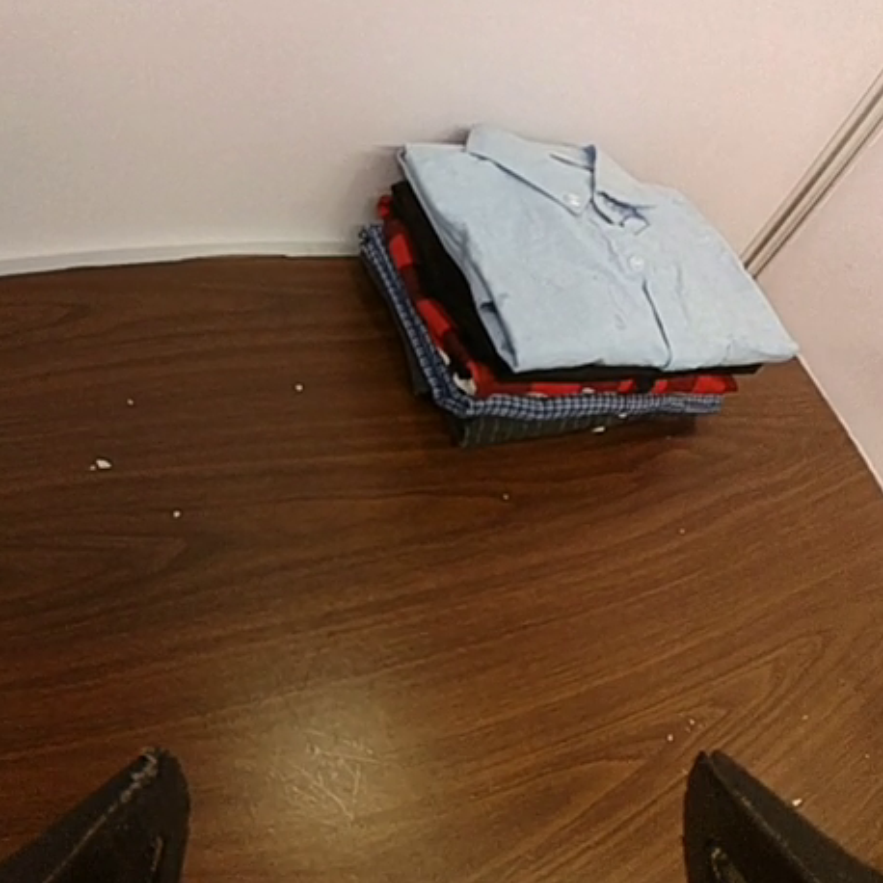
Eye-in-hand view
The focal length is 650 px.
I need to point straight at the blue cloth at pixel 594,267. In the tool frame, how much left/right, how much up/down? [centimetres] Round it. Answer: Right by 10 centimetres / up by 4 centimetres.
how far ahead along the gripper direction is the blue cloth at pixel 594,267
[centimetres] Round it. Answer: Roughly 35 centimetres.
